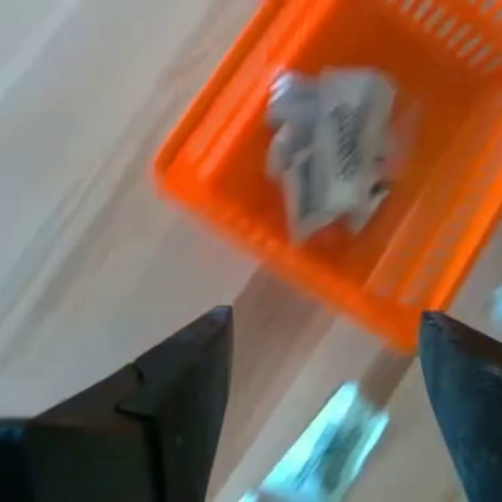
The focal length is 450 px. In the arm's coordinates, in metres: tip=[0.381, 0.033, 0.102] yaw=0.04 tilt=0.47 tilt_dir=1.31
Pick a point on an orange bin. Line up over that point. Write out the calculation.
Orange bin: pixel (481, 57)
Spot straight below the gripper: (282, 318)
Gap right in the image ≈ 0.096 m
Gap up in the image ≈ 0.125 m
Image right, in the arm's axes = (cos(yaw), sin(yaw)) = (cos(0.04), sin(0.04)) = (0.999, 0.040)
Image up, in the arm's axes = (-sin(yaw), cos(yaw)) = (-0.040, 0.999)
Move = gap right · image right + gap up · image up = 0.096 · (0.999, 0.040) + 0.125 · (-0.040, 0.999) = (0.091, 0.129) m
Target = tip + move = (0.381, 0.033) + (0.091, 0.129) = (0.472, 0.162) m
Distance to move = √(0.091² + 0.129²) = 0.158 m
Lined up already (within 0.02 m)? 0.158 ≥ 0.02, so no
